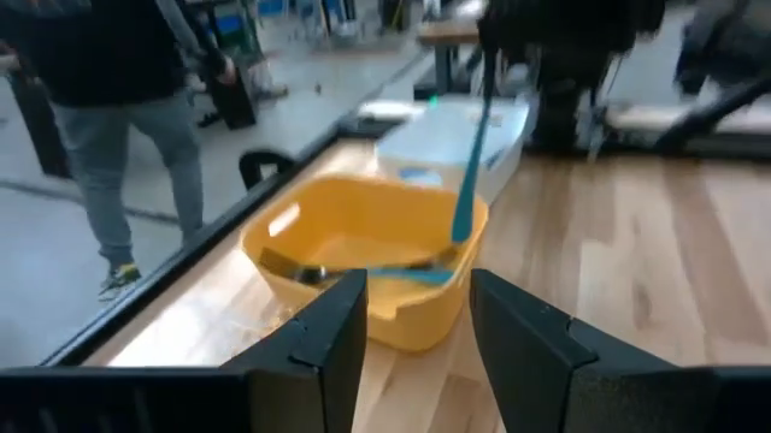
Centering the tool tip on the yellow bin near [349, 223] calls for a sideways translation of 5.5cm to the left.
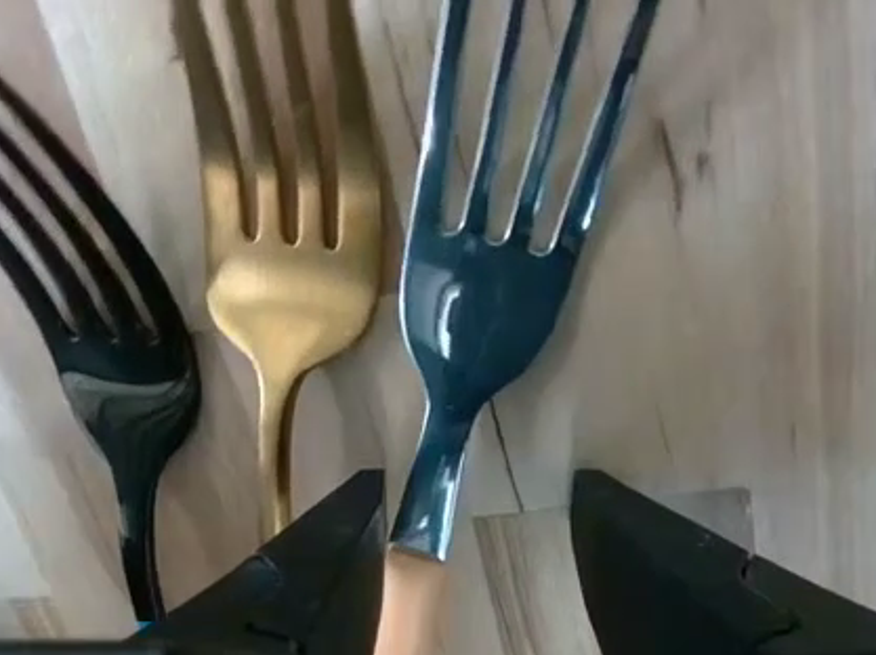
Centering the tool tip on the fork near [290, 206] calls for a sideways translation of 3.0cm to the left.
